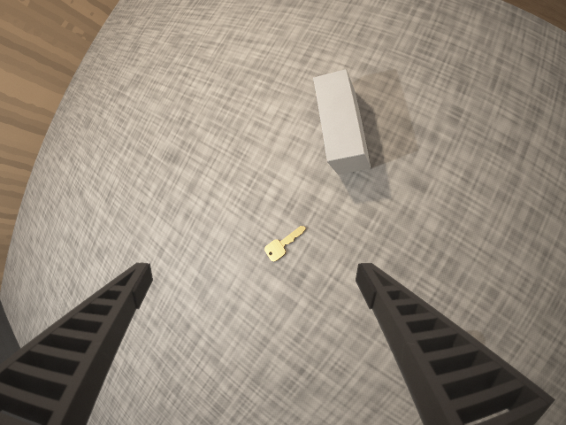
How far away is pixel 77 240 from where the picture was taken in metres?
0.47

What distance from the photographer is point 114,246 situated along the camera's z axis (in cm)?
42.6

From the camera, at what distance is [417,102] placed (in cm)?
29.2

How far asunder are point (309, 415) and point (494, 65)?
42.3cm

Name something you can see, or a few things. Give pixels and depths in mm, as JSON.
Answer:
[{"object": "block", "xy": [341, 123], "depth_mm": 270}, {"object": "key", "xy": [279, 245], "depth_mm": 325}]

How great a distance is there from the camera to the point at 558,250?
221mm

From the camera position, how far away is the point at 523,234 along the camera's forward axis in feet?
0.78

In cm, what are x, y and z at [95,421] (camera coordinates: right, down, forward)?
(-33.0, 38.1, 41.0)

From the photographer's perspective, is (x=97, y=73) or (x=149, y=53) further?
(x=97, y=73)

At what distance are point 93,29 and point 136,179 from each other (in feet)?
1.47

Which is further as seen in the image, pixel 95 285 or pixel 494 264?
pixel 95 285

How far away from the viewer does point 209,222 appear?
366 millimetres

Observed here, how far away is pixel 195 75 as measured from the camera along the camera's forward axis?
410 millimetres

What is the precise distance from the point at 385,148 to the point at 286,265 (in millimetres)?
156

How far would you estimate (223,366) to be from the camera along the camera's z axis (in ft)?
1.09

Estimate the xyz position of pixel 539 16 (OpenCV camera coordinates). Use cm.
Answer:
(121.6, -89.7, 92.2)

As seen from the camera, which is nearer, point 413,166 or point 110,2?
point 413,166

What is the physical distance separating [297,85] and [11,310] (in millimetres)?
853
